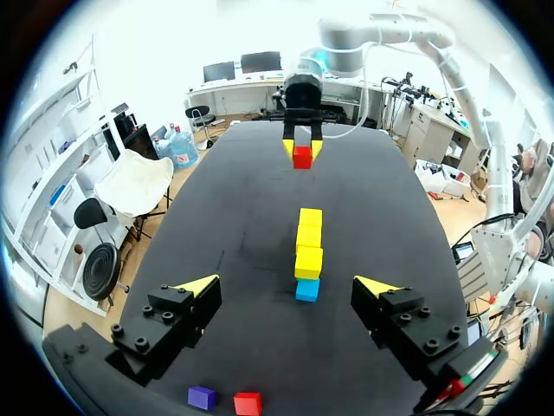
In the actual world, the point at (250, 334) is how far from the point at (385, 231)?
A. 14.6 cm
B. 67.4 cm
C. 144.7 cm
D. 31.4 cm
D
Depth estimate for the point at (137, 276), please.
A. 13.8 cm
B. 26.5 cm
B
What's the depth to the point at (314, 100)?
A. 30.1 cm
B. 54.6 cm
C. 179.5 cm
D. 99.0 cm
A
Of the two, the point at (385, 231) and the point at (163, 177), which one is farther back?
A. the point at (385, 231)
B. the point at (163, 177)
B
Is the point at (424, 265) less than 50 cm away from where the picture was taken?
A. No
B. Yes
B
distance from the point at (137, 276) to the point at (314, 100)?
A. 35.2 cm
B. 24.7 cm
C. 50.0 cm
C
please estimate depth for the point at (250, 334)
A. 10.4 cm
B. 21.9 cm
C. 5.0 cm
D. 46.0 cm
B
